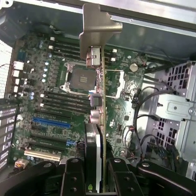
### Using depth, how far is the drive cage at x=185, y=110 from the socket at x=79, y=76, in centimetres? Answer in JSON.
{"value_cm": 23.6}

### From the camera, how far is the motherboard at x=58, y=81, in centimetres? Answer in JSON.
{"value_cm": 38.1}

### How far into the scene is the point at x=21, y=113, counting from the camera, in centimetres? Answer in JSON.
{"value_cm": 37.6}

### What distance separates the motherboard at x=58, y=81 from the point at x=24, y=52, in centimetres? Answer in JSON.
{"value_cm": 10.8}

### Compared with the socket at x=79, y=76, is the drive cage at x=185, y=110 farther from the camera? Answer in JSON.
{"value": false}

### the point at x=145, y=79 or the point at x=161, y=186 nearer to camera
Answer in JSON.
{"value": "point at x=161, y=186"}

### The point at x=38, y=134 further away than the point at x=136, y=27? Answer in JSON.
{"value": true}

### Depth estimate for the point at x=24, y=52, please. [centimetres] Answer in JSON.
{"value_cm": 37.2}

